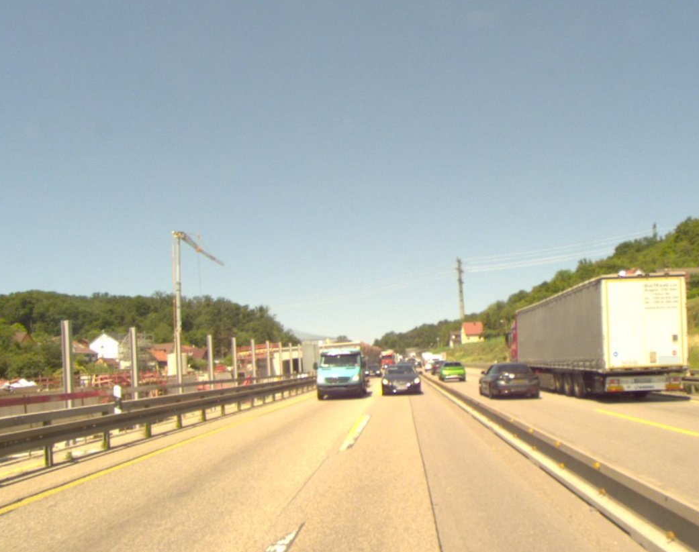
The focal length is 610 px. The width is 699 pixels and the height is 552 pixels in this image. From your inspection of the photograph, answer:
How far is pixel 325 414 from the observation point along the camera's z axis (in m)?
19.4

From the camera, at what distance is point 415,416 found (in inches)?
685

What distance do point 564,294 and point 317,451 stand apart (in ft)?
47.5

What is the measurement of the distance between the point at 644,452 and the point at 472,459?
289 centimetres

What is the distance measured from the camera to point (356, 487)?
7788mm

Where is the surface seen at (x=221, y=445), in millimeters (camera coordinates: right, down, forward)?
(-2630, 3621, 12749)

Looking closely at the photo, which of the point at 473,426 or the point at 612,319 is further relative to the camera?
the point at 612,319

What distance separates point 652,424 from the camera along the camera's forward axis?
1317 cm

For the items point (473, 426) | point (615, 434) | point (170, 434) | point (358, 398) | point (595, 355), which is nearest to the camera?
point (615, 434)

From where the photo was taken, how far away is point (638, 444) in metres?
10.3

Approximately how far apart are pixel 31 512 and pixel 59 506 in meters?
0.34

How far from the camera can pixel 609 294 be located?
17495 millimetres

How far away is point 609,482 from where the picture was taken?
515 centimetres

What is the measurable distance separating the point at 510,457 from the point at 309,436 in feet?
17.8

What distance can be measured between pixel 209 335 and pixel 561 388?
20.4 m

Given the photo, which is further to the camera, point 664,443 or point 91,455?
point 91,455

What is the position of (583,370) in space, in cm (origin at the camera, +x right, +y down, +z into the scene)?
(804, 323, 1994)

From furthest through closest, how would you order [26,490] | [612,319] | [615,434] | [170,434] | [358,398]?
[358,398]
[612,319]
[170,434]
[615,434]
[26,490]

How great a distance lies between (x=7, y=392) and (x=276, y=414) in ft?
129

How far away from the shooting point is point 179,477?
9166 mm

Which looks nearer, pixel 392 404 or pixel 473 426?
pixel 473 426

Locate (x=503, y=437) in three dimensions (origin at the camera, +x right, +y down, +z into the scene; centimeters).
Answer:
(295, 307, 1107)

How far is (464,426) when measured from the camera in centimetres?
1410
